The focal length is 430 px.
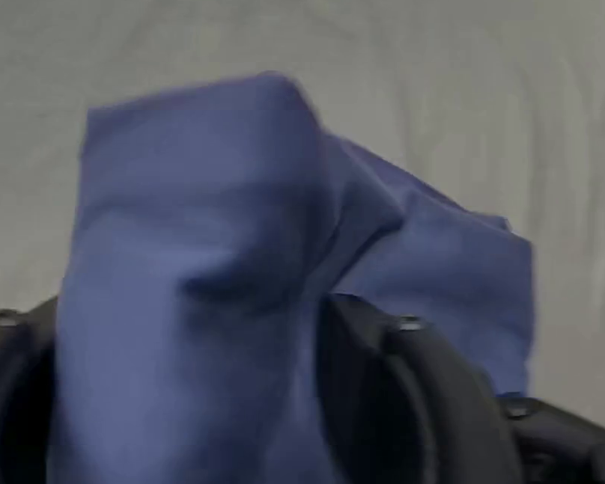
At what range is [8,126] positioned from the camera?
168 mm

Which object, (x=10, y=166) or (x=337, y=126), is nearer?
(x=10, y=166)

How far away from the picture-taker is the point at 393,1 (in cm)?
26.0

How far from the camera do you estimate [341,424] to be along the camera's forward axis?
108mm

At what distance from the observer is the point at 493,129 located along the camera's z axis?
0.881ft

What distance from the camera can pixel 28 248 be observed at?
170 millimetres

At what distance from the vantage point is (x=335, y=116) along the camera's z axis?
22.7 cm

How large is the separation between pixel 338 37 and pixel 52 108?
0.559 ft

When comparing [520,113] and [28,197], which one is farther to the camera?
[520,113]

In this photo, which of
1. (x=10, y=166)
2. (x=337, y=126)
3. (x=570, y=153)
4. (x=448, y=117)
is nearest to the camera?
(x=10, y=166)

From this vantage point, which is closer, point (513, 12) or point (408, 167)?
point (408, 167)

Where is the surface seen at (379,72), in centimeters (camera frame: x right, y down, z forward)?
(5.0, -9.9, 24.3)

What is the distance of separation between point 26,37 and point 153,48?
0.236ft

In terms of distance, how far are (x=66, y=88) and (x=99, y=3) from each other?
5.7 cm

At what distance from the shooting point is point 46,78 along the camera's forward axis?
0.575 feet

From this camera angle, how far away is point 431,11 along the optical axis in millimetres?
271

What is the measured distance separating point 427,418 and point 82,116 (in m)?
0.190

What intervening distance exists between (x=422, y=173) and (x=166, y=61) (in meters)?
0.156

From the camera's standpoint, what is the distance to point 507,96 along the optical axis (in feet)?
0.922

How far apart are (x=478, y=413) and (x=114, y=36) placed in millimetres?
223

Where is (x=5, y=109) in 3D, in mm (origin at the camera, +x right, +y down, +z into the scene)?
(-146, -58, 168)

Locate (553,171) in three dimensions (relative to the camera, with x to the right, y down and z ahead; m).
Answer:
(0.186, -0.038, 0.284)

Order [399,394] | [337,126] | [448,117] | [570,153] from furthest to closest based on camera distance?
[570,153], [448,117], [337,126], [399,394]
